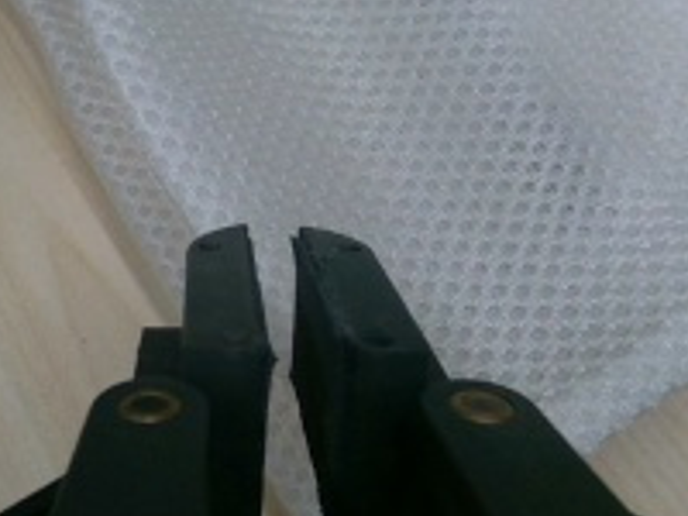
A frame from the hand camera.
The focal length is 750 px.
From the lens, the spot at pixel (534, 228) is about 141 millimeters away.
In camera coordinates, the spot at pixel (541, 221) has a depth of 142 millimeters.
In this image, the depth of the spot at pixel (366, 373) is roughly 72 millimeters.
